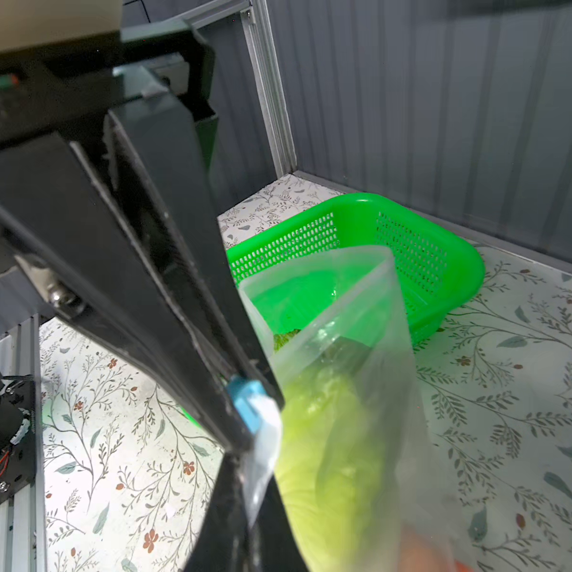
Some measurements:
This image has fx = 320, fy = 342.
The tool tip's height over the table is 282 mm.
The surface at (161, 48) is 372 mm above the table.
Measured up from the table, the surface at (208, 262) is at 334 mm.
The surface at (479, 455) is 0 mm above the table.
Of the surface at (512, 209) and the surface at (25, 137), the surface at (25, 137) is higher.
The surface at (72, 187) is 359 mm above the table.
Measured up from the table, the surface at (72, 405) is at 0 mm.
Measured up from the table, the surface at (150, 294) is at 337 mm.
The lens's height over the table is 377 mm.
